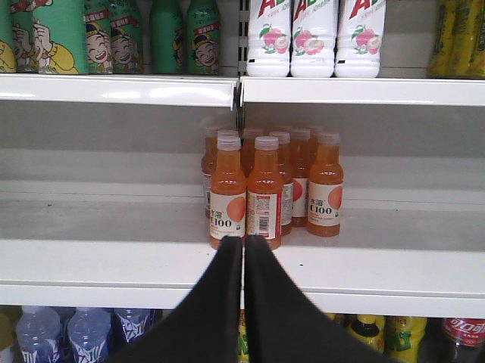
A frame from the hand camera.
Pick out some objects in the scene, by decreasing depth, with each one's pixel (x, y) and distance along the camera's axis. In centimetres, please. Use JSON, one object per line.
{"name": "yellow bottle", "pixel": [438, 67], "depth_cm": 73.3}
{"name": "orange juice bottle", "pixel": [299, 141], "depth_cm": 72.5}
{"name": "orange juice bottle", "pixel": [249, 134], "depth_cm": 72.3}
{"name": "green bottle", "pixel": [166, 25], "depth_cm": 71.7}
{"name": "yellow bottle", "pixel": [404, 334], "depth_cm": 71.5}
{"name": "green bottle", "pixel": [203, 30], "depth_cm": 70.4}
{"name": "dark red bottle", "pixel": [465, 337], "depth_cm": 70.4}
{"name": "orange juice bottle", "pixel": [325, 186], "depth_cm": 68.7}
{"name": "orange juice bottle", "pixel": [286, 169], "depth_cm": 68.1}
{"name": "green bottle", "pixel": [125, 17], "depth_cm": 65.1}
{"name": "orange juice bottle", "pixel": [265, 182], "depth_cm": 62.6}
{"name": "orange juice bottle", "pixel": [227, 206], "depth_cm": 62.4}
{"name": "green bottle", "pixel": [98, 25], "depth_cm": 56.6}
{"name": "white bottle", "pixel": [269, 36], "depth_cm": 52.1}
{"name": "white bottle", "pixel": [314, 22], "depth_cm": 51.9}
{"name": "green bottle", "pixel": [20, 11], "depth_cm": 51.9}
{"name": "white bottle", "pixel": [361, 29], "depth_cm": 51.8}
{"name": "white shelf", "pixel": [158, 90], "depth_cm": 46.4}
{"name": "white shelf", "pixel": [380, 91], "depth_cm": 45.1}

